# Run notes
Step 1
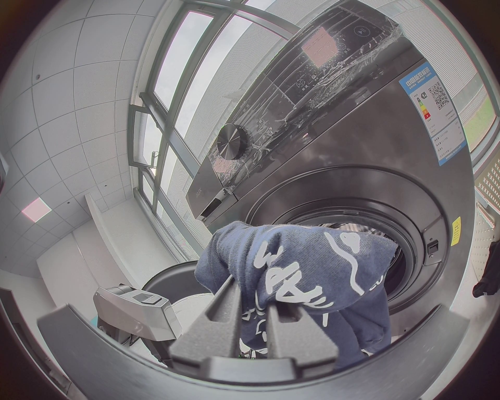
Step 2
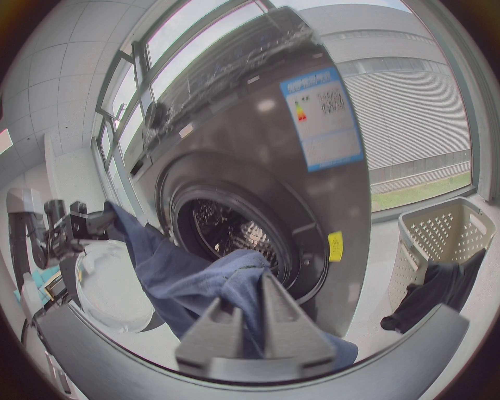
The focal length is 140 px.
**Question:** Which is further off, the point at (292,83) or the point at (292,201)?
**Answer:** point at (292,201)

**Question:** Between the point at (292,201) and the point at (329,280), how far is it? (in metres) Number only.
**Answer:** 0.169

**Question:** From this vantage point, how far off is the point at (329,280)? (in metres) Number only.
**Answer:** 0.201

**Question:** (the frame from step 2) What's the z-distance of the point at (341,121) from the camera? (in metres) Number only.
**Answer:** 0.115

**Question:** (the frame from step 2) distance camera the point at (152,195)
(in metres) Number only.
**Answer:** 0.337

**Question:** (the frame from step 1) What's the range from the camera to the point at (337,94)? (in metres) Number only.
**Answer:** 0.109

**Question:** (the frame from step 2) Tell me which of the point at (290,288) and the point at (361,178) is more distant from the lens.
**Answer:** point at (290,288)

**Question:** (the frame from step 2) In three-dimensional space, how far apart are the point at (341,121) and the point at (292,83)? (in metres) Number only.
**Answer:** 0.068

